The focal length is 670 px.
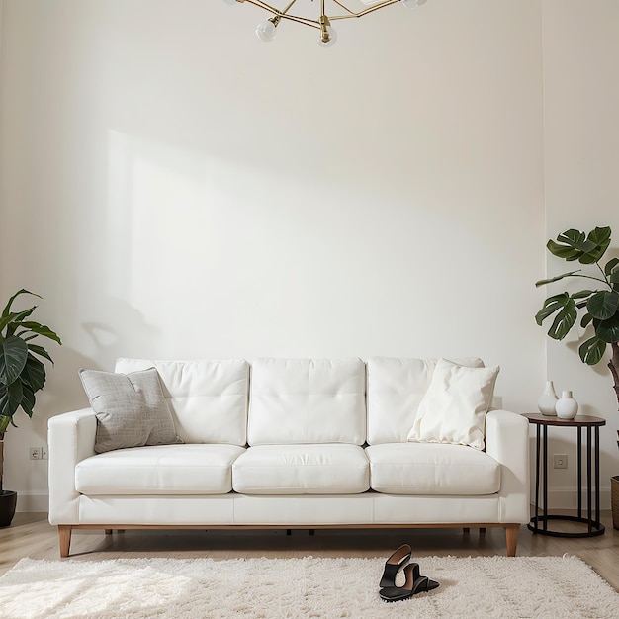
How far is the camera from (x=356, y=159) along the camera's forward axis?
4309 millimetres

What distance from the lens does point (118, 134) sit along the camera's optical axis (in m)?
4.32

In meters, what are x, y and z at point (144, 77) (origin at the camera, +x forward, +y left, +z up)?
(4.34, 1.07, 1.50)

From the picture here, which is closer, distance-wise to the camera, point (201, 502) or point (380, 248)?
point (201, 502)

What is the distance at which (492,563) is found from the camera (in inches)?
120

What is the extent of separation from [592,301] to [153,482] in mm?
2578

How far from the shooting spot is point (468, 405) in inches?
136

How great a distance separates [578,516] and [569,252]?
1561mm

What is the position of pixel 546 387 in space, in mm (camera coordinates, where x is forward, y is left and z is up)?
(3998, -1414, -464)

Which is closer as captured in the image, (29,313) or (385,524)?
(385,524)

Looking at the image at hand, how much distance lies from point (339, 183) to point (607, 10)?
6.77 ft

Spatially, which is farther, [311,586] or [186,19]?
[186,19]

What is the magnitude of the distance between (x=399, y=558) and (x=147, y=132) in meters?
3.03

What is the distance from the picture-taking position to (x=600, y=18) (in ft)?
14.2

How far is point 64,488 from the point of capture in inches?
125

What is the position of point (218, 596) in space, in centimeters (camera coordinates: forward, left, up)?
(262, 36, -112)

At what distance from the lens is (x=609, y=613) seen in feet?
8.11

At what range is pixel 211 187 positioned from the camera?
430 cm

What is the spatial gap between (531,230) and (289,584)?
8.92 ft

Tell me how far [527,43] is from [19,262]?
3.57 m

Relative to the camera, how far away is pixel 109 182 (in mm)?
4312
